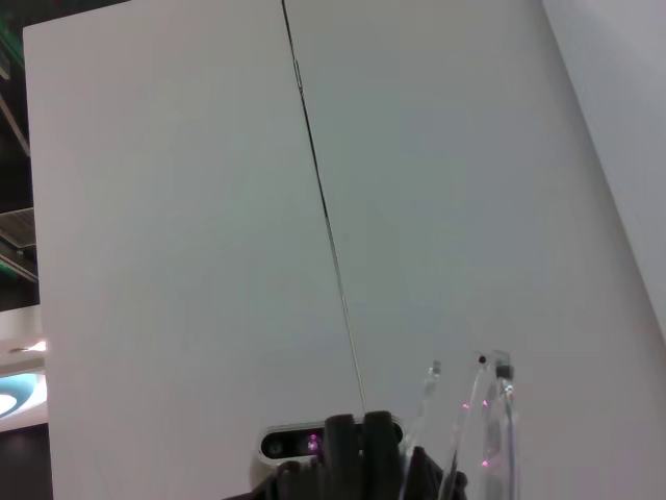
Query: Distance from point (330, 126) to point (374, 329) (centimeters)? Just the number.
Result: 26.6
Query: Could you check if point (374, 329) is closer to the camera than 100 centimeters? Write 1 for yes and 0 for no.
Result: 1
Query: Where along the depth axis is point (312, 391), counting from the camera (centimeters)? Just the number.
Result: 75.6
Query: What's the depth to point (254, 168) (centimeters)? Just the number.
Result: 81.2
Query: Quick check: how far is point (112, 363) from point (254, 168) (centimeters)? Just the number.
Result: 29.9
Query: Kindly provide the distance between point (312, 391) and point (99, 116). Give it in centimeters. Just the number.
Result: 45.9
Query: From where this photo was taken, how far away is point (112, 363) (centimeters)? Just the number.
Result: 78.3
